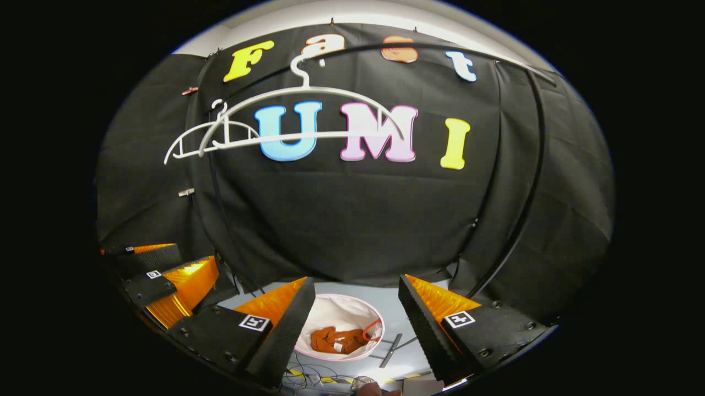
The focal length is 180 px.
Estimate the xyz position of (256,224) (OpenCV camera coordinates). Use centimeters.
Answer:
(-54.8, 13.8, 87.7)

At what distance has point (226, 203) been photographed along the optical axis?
0.779 m

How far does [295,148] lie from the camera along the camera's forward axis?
718 millimetres

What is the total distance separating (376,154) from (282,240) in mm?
705

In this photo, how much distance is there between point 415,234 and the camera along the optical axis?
94.8 centimetres

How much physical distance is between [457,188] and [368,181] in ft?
1.674

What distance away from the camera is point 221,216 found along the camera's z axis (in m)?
0.800

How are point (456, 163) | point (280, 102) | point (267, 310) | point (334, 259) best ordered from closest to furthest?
point (267, 310) → point (280, 102) → point (456, 163) → point (334, 259)

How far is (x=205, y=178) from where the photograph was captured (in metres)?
0.688

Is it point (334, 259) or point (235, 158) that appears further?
point (334, 259)

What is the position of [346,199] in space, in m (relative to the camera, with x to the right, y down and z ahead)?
(-0.038, -0.013, 0.825)

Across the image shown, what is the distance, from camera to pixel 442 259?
3.569 ft

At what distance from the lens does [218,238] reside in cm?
84.6

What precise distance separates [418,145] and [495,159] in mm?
580

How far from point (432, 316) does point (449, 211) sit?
3.218ft

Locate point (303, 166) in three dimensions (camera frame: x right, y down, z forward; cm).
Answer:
(-22.7, -18.0, 75.1)

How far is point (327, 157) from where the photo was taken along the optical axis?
74.5 centimetres

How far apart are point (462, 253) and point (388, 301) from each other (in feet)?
2.170

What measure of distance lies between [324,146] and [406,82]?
558mm

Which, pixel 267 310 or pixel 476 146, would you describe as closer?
pixel 267 310

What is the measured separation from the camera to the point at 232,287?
103.4 cm

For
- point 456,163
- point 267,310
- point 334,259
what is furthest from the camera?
point 334,259
